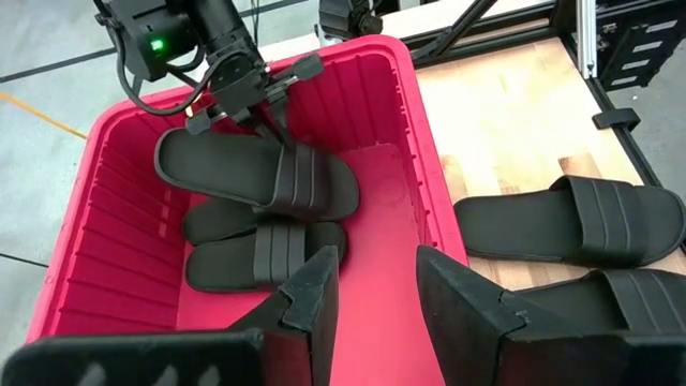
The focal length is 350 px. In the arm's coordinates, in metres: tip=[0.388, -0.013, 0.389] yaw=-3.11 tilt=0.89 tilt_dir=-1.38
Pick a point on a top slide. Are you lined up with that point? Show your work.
Top slide: at (224, 171)
Where the gripper would land if lowered straight down: (414, 364)
Gap right in the image: about -0.210 m
Gap up in the image: about 0.211 m
Image right, in the arm's axes = (cos(yaw), sin(yaw)) = (cos(-3.11), sin(-3.11)) = (-1.000, -0.032)
Image up, in the arm's axes = (-sin(yaw), cos(yaw)) = (0.032, -1.000)
Move = gap right * image right + gap up * image up = -0.210 * (-1.000, -0.032) + 0.211 * (0.032, -1.000) = (0.217, -0.204) m
Goal = tip + move = (0.388, -0.013) + (0.217, -0.204) = (0.605, -0.217) m
Distance to move = sqrt(0.217^2 + (-0.204)^2) = 0.298 m
Lined up (within 0.02 m)? 0.298 >= 0.02, so no
